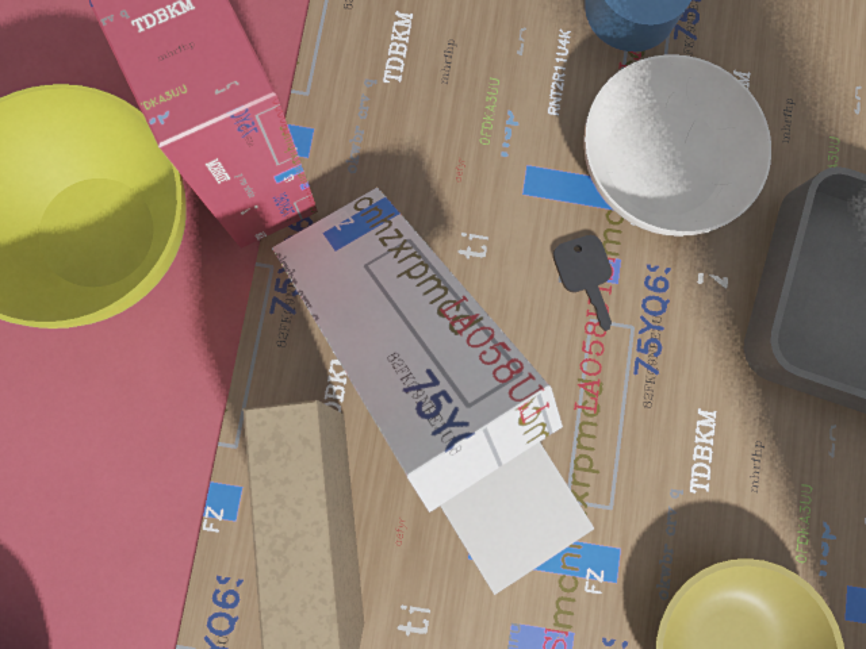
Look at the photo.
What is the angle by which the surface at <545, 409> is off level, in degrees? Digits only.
54
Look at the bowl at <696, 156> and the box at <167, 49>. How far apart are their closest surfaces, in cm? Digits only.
13
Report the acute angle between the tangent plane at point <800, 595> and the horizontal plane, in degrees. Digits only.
60
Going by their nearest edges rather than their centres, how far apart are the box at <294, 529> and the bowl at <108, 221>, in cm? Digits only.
8
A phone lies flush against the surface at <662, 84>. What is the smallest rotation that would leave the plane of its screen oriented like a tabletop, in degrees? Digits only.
42
